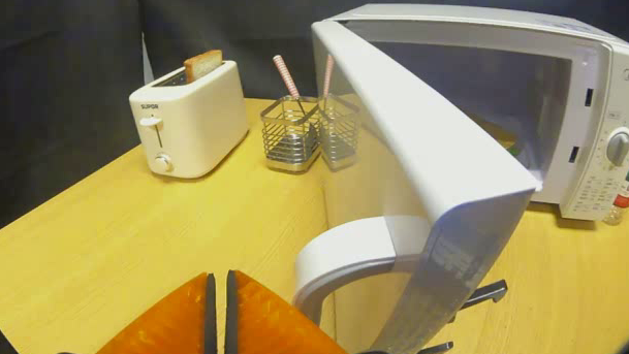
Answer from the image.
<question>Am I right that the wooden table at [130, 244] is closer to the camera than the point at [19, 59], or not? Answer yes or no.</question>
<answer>Yes.</answer>
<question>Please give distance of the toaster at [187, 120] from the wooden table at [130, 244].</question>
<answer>22.7 cm.</answer>
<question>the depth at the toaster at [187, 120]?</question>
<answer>47.3 cm.</answer>
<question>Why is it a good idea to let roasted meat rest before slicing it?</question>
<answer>Resting helps the meat keep more of its juices when it is cut.</answer>
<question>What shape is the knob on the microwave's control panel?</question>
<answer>Round</answer>
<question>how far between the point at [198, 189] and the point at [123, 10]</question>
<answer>71.3 cm.</answer>
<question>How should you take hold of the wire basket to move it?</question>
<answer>Grip it gently by its metal frame and keep it upright so the utensil inside doesn't fall out.</answer>
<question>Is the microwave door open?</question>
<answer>Yes, the microwave door is swung open.</answer>
